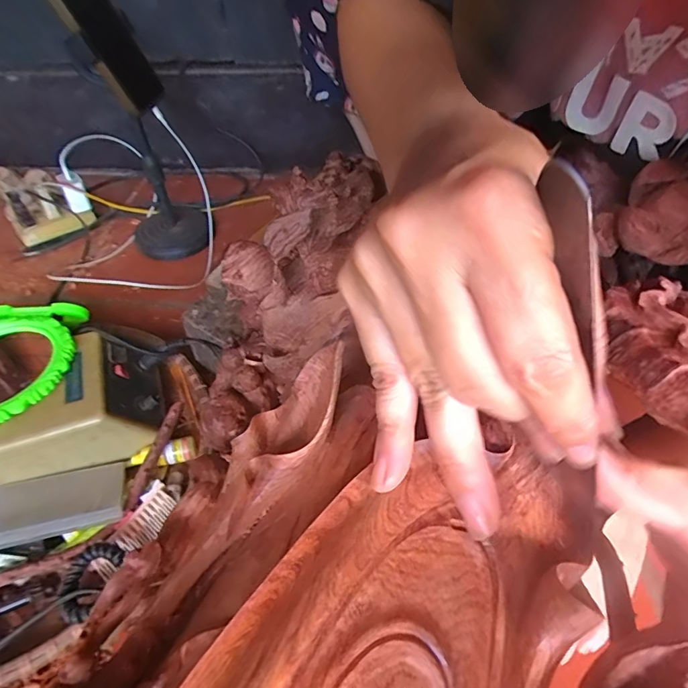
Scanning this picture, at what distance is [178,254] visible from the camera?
632 millimetres

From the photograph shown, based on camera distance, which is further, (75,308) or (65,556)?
(75,308)

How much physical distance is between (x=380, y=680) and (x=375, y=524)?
0.037m

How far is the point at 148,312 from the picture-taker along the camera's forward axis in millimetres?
560

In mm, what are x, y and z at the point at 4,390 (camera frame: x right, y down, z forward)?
(-770, 106, 1039)

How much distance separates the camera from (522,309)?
0.369 feet

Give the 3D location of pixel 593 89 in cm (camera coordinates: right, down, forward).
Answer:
(12.6, -12.9, 23.1)

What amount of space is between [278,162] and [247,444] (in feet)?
2.191

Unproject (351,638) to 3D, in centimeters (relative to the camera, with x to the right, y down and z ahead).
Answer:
(0.2, 7.3, 11.3)

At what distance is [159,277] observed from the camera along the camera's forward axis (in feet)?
2.079

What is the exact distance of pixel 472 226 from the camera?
0.373 ft

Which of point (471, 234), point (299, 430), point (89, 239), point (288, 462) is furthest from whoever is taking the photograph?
point (89, 239)

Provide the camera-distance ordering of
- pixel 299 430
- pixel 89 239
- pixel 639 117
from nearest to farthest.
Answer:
1. pixel 299 430
2. pixel 639 117
3. pixel 89 239

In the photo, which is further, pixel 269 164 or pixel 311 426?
pixel 269 164

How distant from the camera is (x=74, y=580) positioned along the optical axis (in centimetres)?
33.2

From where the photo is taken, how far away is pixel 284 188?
315mm

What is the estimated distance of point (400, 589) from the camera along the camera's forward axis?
0.413ft

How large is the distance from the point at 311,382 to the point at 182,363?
323 millimetres

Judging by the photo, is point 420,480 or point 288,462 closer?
point 420,480

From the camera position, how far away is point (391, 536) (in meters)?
0.134

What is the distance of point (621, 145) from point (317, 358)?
0.198 m

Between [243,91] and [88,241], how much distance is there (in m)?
0.313

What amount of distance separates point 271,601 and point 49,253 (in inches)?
26.35
